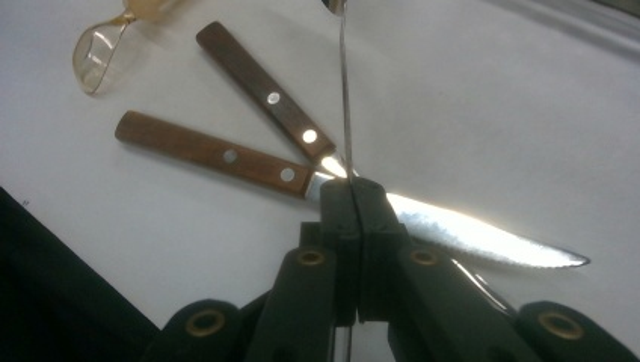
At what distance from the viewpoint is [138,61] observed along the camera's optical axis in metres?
0.180

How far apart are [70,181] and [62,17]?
0.111 meters

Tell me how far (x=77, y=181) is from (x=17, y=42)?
107 millimetres

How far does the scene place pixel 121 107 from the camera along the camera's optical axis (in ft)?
0.558

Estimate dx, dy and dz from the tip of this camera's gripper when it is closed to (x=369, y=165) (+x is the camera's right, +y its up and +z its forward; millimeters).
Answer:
(13, 14, 36)

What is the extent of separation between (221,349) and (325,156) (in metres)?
0.102

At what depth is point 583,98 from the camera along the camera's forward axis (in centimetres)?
15.0

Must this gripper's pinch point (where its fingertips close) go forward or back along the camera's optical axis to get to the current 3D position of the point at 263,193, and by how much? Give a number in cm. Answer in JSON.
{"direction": "forward", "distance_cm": 3.5}

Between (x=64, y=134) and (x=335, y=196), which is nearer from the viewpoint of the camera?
(x=335, y=196)

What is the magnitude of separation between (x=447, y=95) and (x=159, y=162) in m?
0.142

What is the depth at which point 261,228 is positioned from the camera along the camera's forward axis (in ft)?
0.468

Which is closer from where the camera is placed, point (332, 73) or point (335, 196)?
point (335, 196)

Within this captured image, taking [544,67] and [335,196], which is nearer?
[335,196]

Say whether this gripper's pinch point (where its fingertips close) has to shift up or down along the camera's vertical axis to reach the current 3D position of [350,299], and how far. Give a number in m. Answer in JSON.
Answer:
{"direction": "down", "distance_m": 0.022}

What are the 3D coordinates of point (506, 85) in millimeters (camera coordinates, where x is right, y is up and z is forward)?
(89, 46, 156)

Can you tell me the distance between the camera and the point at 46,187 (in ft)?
0.518

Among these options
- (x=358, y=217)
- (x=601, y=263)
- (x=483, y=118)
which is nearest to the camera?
(x=358, y=217)

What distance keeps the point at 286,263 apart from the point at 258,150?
95 millimetres

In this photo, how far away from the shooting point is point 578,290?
124 mm

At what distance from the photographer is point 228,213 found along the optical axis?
14.6cm

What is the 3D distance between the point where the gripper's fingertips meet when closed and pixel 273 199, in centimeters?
4.5

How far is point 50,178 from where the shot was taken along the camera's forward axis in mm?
160

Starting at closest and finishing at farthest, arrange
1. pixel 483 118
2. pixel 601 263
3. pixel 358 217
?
pixel 358 217 → pixel 601 263 → pixel 483 118

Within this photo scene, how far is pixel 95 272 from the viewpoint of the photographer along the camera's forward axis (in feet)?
0.466

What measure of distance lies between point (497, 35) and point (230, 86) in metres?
0.139

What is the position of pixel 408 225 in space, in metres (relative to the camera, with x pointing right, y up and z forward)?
(0.032, -0.016, 0.119)

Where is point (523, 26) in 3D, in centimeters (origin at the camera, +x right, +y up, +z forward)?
(10.4, 7.9, 16.7)
